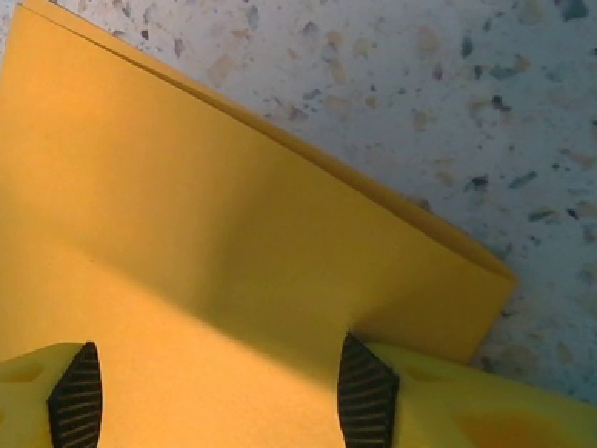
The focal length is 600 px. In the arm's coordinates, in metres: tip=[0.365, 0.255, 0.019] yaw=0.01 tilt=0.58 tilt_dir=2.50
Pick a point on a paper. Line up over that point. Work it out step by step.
Paper: pixel (180, 236)
Spot straight below the gripper: (248, 348)
Error right in the image: about -0.013 m
Error up in the image: about 0.018 m
Image right, in the arm's axes = (cos(yaw), sin(yaw)) = (cos(0.01), sin(0.01)) = (1.000, 0.010)
Image up, in the arm's axes = (-sin(yaw), cos(yaw)) = (-0.010, 1.000)
Move = error right * image right + error up * image up = -0.013 * (1.000, 0.010) + 0.018 * (-0.010, 1.000) = (-0.013, 0.018) m
Target = tip + move = (0.365, 0.255) + (-0.013, 0.018) = (0.352, 0.273) m
Length of the move = sqrt((-0.013)^2 + 0.018^2) = 0.022 m
Lined up before moving (within 0.02 m)? 0.022 >= 0.02, so no
